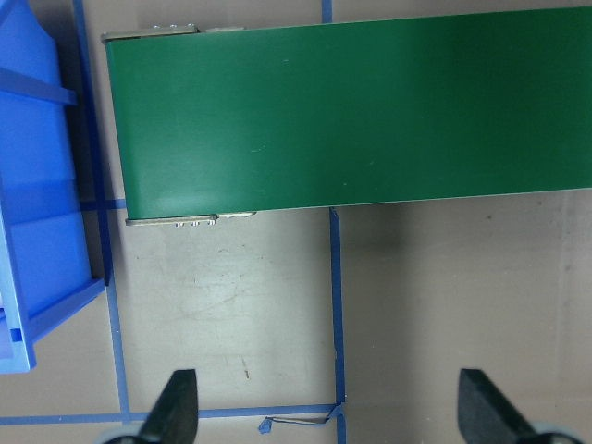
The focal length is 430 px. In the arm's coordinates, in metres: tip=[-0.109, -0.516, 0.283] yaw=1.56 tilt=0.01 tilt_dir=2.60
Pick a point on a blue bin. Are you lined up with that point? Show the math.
Blue bin: at (46, 281)
Spot straight below the gripper: (310, 249)
Gap right in the picture ~ -0.229 m
Gap up in the picture ~ -0.009 m
Picture right, in the arm's axes = (cos(yaw), sin(yaw)) = (cos(1.56), sin(1.56)) = (0.011, 1.000)
Picture up, in the arm's axes = (-sin(yaw), cos(yaw)) = (-1.000, 0.011)
Move = gap right * picture right + gap up * picture up = -0.229 * (0.011, 1.000) + (-0.009) * (-1.000, 0.011) = (0.006, -0.229) m
Target = tip + move = (-0.109, -0.516) + (0.006, -0.229) = (-0.103, -0.745) m
Distance to move = sqrt(0.006**2 + (-0.229)**2) = 0.229 m
Lined up (within 0.02 m)? 0.229 >= 0.02, so no
